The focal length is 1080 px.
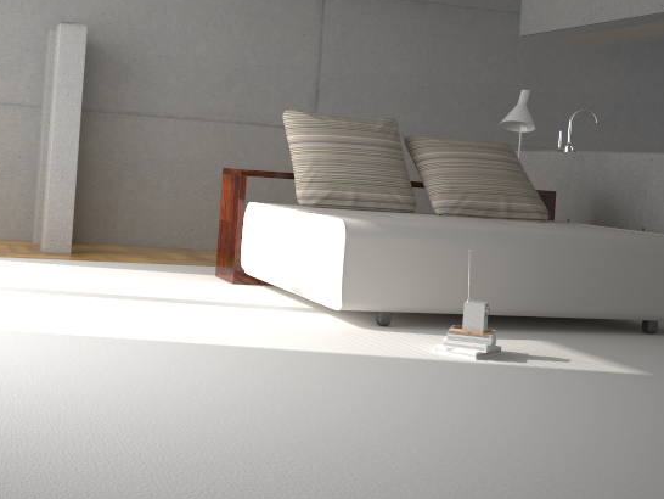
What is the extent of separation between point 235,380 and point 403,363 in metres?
0.90

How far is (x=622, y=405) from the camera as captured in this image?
4.00 metres

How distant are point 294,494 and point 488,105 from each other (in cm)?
778

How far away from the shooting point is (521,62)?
33.0ft

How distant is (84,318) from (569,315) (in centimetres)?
250

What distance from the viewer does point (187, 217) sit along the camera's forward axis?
9017 millimetres

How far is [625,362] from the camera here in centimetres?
500

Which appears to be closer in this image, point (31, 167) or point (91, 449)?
point (91, 449)

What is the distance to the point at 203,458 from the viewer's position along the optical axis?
9.17 ft

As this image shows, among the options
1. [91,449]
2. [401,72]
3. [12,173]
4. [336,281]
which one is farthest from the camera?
[401,72]

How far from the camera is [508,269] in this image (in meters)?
5.57

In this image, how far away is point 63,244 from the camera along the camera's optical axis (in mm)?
7706

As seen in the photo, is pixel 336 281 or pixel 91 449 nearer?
pixel 91 449

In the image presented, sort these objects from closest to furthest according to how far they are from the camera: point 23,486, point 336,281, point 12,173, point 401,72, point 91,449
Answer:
1. point 23,486
2. point 91,449
3. point 336,281
4. point 12,173
5. point 401,72

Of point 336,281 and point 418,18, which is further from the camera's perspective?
point 418,18

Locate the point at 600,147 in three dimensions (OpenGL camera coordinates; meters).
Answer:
(2.52, 0.97, -10.45)

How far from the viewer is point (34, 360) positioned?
3.81m

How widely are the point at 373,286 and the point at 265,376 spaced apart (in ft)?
4.85

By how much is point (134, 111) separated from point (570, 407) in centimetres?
570

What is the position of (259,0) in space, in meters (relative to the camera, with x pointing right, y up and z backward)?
(-0.61, 2.13, -9.06)

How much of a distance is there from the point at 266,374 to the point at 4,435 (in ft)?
4.29

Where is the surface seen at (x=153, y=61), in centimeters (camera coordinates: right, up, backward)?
(-148, 156, -877)

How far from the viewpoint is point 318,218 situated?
218 inches
